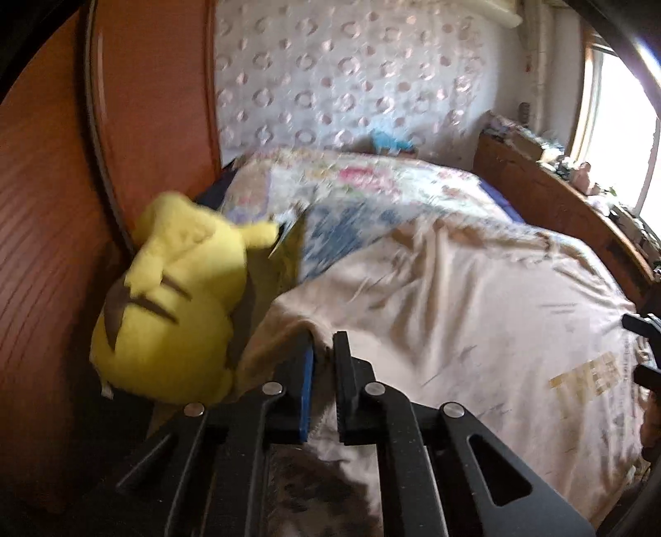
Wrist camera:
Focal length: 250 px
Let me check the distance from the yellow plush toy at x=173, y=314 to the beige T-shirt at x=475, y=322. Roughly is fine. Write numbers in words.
fourteen inches
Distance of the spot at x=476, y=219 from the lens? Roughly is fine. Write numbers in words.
thirteen inches
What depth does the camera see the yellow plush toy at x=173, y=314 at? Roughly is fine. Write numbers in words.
twelve inches
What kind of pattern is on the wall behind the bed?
Circles in vertical rows
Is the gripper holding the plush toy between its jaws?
No, the gripper's jaws are not holding the plush toy.
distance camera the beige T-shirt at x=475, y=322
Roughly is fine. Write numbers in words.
eight inches
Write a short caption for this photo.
A black gripper reaches toward a garment spread out on a bed in a sunlit bedroom.
